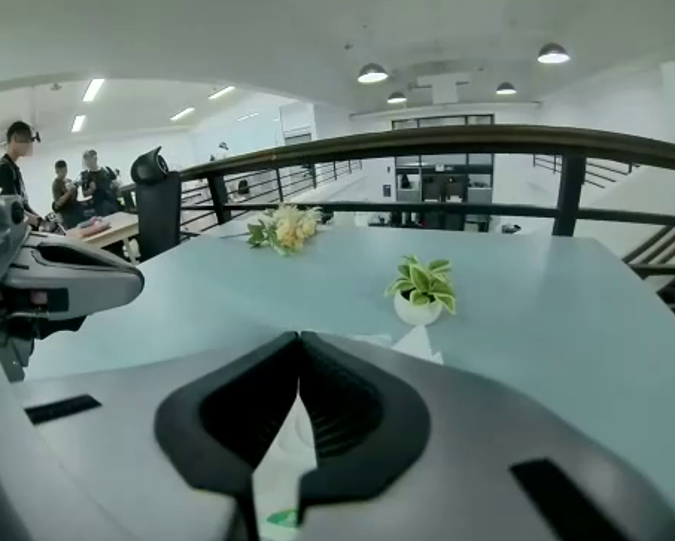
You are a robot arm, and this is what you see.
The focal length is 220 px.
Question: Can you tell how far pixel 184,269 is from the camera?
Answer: Estimated at 48 centimeters.

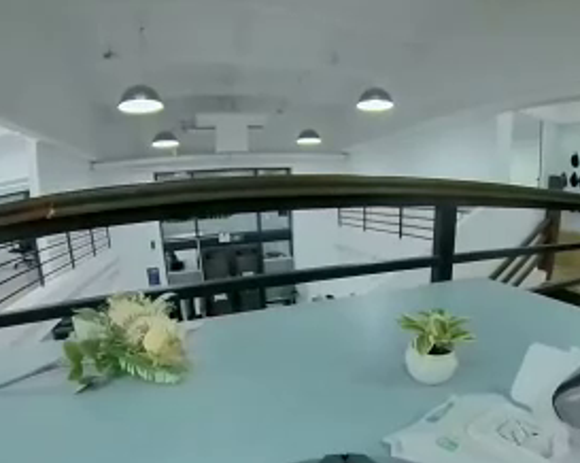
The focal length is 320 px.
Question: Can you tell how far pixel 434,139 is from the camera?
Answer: Estimated at 488 centimeters.

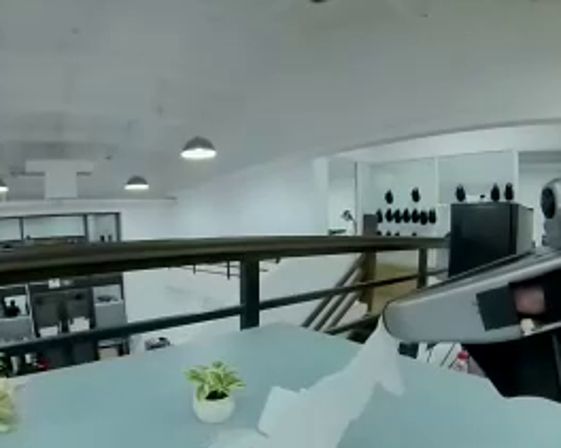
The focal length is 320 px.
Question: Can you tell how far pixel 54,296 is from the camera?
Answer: Estimated at 551 centimeters.

